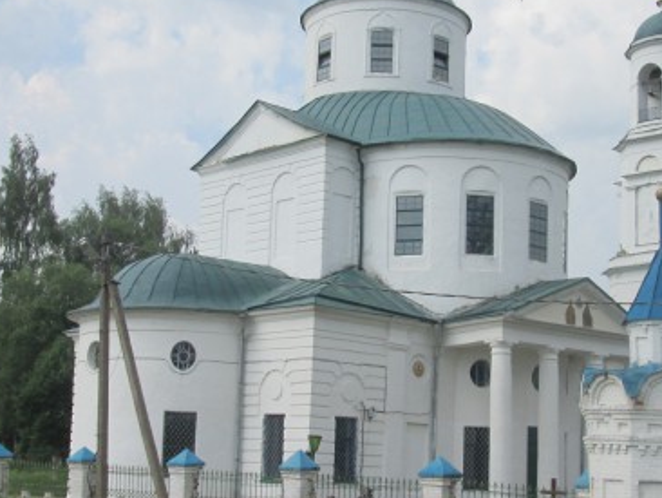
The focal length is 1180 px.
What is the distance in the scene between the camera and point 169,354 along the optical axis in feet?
86.9

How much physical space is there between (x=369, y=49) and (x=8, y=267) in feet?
87.5

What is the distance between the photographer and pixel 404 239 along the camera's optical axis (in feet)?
97.8

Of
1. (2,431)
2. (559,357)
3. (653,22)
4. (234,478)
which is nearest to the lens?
(234,478)

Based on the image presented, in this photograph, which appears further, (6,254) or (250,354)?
(6,254)

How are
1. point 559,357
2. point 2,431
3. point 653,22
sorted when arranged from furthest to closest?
point 2,431 → point 653,22 → point 559,357

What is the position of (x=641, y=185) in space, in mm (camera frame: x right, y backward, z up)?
(9486, -35631, 1933)

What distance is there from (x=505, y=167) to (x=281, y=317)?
7550 millimetres

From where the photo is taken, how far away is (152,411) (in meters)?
26.4

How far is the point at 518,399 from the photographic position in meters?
28.8

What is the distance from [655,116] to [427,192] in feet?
33.1

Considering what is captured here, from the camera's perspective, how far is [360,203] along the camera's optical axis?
3019cm

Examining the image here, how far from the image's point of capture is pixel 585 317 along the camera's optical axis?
29.0 metres

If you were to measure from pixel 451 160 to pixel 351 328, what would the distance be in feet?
18.8

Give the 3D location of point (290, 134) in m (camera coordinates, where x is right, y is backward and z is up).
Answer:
(-1.02, -30.27, 2.90)

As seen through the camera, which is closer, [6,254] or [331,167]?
[331,167]

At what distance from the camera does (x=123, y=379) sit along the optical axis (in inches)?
1034

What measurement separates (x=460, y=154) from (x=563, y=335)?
5.27m

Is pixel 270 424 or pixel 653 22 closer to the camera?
pixel 270 424

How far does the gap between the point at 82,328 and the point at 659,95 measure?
19.1 metres

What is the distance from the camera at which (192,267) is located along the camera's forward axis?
27380 millimetres

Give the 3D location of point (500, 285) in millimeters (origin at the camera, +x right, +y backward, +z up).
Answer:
(4264, -29506, -914)

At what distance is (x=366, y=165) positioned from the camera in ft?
99.4
